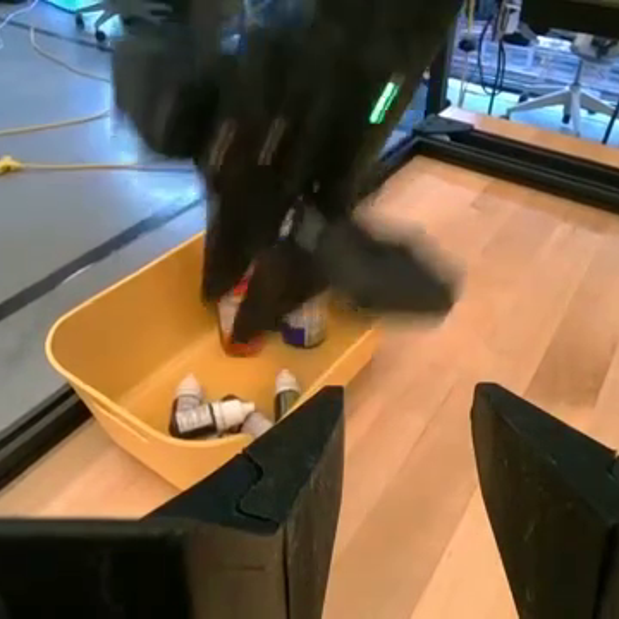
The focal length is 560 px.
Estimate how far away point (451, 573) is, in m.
0.30
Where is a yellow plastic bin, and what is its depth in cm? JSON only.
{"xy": [138, 337], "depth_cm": 37.8}
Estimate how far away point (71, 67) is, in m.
3.37
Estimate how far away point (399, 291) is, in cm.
19.3
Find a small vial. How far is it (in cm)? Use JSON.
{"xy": [203, 422], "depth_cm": 35.2}
